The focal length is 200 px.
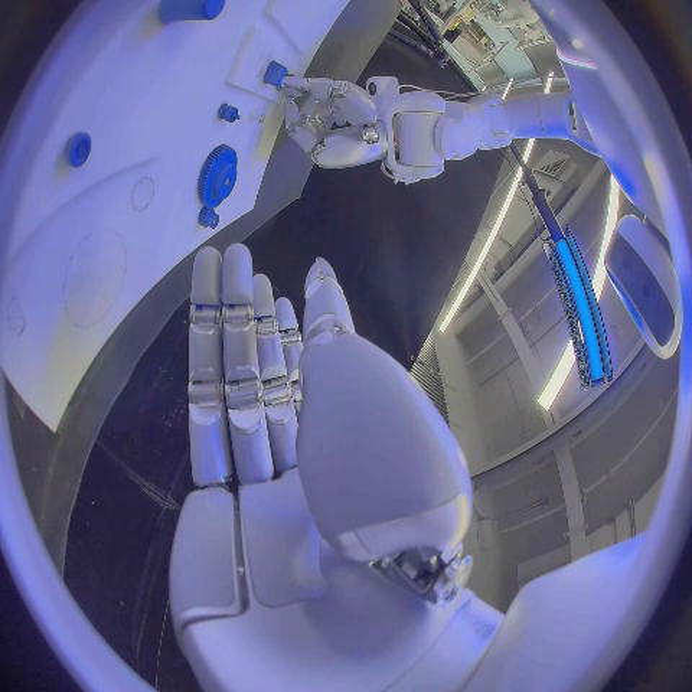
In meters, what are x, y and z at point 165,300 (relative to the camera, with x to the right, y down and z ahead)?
(-0.217, -0.045, 0.182)

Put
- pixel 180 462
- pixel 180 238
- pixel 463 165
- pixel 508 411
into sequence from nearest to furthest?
pixel 180 238, pixel 180 462, pixel 463 165, pixel 508 411

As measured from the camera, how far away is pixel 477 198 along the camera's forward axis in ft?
3.389

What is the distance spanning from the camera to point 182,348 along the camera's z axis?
0.620 meters

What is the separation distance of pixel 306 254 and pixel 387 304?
1.932 ft

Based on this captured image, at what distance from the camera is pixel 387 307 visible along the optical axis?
4.188ft

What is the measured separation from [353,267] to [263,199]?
0.846m

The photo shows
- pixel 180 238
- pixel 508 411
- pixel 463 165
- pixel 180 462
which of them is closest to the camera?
pixel 180 238

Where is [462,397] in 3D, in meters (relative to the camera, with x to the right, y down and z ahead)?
(1.530, 0.515, 2.100)

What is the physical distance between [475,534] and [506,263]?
133.72 inches

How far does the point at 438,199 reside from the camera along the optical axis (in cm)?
102.0

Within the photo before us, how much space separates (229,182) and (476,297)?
11.643 ft

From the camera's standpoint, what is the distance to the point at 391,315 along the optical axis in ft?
4.267

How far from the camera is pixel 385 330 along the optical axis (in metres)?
1.341

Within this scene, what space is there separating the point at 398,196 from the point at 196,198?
114.6cm

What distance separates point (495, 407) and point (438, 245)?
209.2 centimetres

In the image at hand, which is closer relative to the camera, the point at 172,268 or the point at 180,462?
the point at 172,268

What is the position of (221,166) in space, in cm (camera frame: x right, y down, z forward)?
(-12.4, -15.1, 14.9)

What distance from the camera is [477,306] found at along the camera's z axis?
8.796ft

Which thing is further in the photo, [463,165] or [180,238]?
[463,165]

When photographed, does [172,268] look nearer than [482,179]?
Yes

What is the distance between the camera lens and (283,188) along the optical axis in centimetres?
44.7

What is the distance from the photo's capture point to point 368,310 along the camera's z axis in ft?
4.167
